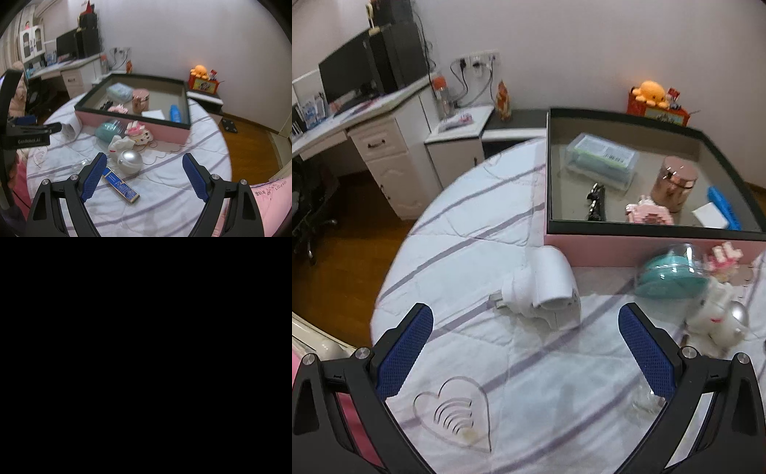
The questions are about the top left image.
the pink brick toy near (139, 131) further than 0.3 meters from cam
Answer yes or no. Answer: no
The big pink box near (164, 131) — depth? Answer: 0.224 meters
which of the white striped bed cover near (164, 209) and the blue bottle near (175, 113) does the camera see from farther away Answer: the blue bottle
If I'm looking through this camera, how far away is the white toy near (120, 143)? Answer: 0.186 meters
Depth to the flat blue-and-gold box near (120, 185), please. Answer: 0.162 meters
